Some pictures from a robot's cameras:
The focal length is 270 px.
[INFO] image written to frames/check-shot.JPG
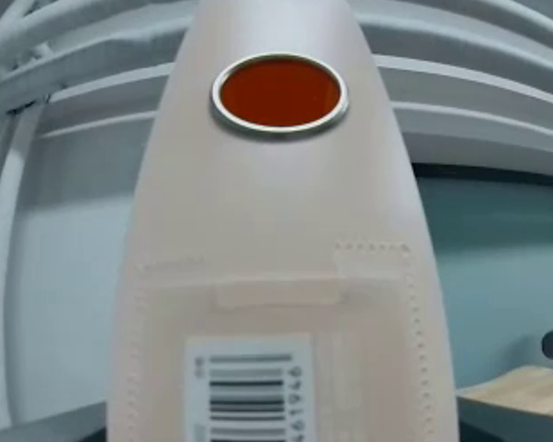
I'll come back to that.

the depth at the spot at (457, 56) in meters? 0.889
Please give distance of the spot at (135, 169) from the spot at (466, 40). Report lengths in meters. 1.420
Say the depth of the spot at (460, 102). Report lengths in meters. 1.148
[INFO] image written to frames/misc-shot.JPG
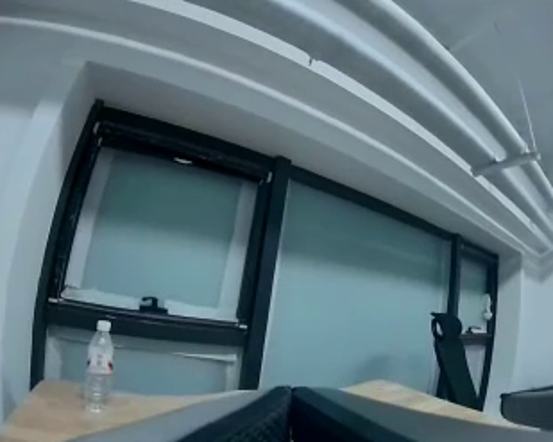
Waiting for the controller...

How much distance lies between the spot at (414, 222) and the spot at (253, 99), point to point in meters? 1.448
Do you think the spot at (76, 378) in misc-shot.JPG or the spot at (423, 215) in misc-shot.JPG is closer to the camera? spot at (76, 378) in misc-shot.JPG
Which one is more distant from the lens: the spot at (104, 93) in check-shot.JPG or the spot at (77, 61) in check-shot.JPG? spot at (104, 93) in check-shot.JPG
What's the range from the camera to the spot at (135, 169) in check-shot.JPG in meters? 1.082
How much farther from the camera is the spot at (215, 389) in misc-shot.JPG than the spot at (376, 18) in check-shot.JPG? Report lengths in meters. 0.281
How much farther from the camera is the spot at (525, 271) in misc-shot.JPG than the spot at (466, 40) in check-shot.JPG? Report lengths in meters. 1.328
